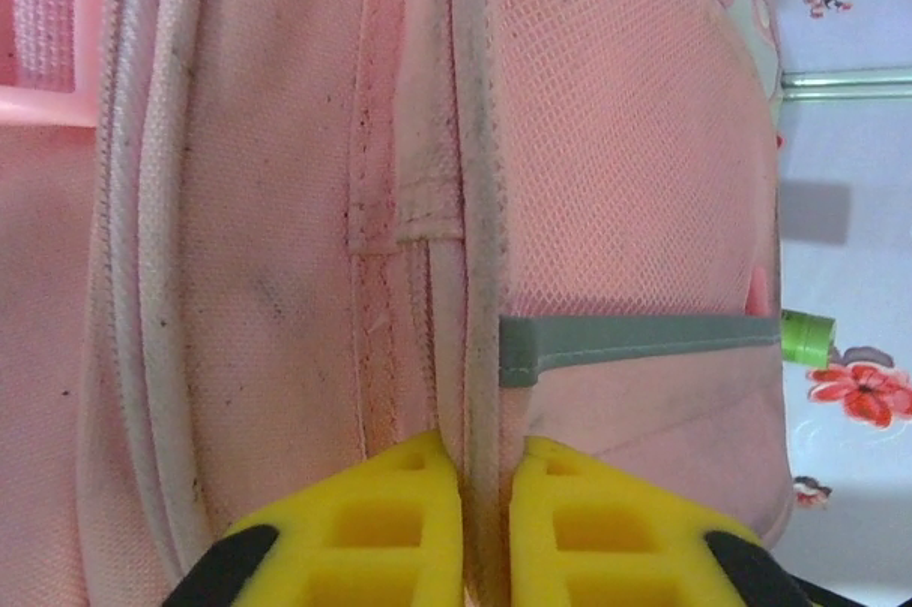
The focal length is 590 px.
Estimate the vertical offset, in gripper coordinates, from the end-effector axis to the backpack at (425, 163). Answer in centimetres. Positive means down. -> -4.2
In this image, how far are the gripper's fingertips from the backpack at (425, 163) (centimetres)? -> 4.4
